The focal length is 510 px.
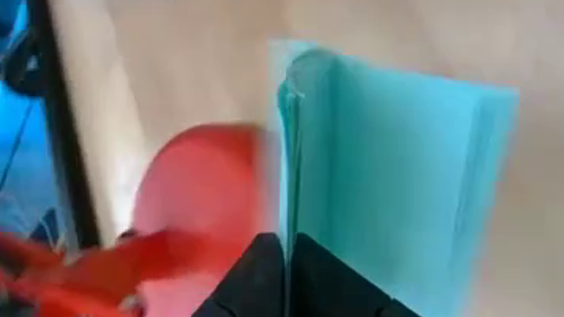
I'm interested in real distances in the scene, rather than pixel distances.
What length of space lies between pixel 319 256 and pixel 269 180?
4.03 inches

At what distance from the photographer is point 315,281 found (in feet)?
0.27

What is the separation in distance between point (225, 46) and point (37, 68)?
0.28 meters

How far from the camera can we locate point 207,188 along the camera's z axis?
21.5 centimetres

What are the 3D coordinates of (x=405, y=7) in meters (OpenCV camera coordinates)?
(0.040, -0.050, 0.177)

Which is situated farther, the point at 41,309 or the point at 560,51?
the point at 41,309

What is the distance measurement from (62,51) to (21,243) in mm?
286

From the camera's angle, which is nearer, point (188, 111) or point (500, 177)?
point (500, 177)

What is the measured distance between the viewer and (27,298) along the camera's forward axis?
0.19m

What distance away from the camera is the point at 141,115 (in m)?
0.32

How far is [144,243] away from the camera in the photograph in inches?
8.97

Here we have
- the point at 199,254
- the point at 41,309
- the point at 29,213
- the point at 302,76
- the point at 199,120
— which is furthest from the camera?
the point at 29,213

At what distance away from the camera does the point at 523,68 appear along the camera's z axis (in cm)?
14.8

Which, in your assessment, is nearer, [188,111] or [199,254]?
[199,254]

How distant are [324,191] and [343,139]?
0.53 inches

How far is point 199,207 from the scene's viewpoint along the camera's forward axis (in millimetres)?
218

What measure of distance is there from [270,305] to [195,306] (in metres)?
0.16

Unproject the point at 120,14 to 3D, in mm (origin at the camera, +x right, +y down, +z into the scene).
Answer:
(-112, -100, 346)

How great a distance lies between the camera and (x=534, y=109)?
0.15m

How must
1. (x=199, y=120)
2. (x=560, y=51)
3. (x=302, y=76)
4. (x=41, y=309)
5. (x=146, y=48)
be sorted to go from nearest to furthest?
(x=302, y=76), (x=560, y=51), (x=41, y=309), (x=199, y=120), (x=146, y=48)

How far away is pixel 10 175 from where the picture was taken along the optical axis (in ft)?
12.14

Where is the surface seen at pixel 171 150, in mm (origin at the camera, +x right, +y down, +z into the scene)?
(-52, -4, 236)

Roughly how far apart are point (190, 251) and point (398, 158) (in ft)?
0.41
